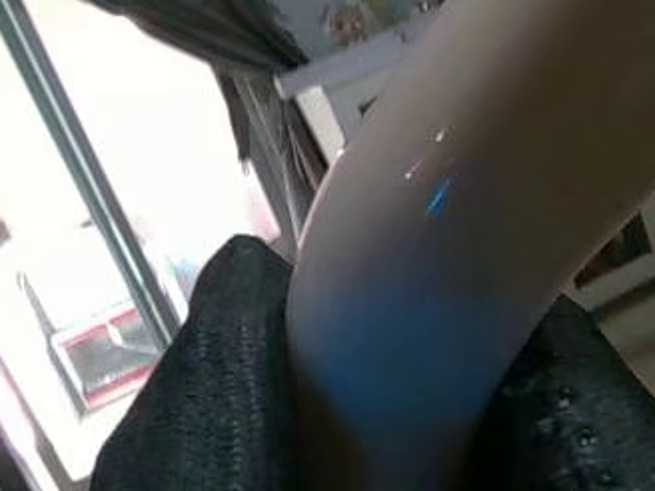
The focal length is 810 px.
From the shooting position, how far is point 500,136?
6.2 centimetres

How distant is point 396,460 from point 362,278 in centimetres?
1.6

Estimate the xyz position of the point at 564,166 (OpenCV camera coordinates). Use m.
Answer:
(0.018, -0.006, 0.062)

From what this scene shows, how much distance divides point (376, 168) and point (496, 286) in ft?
0.045

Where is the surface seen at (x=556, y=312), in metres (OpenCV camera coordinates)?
(0.022, 0.006, 0.079)

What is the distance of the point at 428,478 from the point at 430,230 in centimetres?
2.3

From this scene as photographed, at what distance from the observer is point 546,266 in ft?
0.213

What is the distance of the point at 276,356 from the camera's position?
7.0cm

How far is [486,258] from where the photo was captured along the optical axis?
0.064 metres

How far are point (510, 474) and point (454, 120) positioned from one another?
0.028 meters

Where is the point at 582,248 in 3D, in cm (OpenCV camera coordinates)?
(2.0, 0.0, 6.6)

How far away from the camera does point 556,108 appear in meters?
0.060

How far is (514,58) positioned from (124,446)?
0.136ft

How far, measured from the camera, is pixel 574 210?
6.4 cm

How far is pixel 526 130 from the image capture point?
0.061m

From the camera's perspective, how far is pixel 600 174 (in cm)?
6.2

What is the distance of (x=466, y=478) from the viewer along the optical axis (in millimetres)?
73
